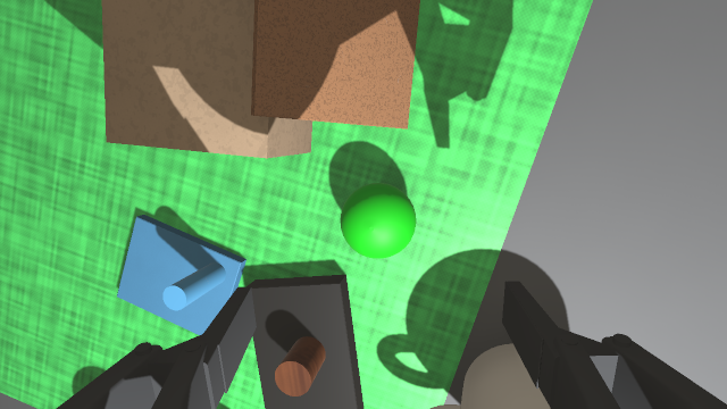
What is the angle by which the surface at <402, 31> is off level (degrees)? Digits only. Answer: 50
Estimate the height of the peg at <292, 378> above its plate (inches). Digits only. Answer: 1.2
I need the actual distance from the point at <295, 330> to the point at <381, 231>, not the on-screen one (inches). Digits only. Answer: 3.8
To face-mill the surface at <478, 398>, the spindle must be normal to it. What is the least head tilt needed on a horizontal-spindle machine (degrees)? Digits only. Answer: 4
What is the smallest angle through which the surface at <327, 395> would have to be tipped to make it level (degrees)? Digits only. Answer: 0
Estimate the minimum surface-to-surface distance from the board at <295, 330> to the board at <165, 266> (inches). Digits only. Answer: 0.4
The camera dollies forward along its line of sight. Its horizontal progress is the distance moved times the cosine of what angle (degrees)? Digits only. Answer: 76
